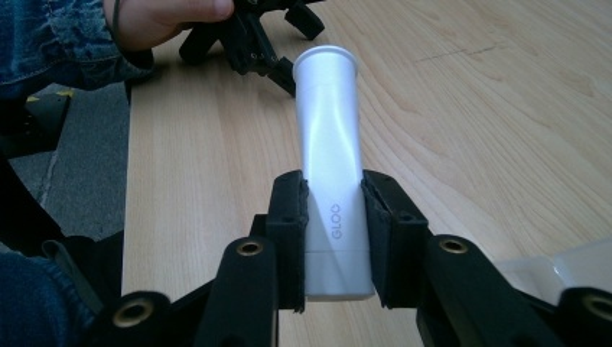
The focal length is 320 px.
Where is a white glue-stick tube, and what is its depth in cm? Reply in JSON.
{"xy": [338, 273], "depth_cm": 7.9}
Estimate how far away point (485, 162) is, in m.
0.249
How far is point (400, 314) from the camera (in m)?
0.188
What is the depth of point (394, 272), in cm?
7.3
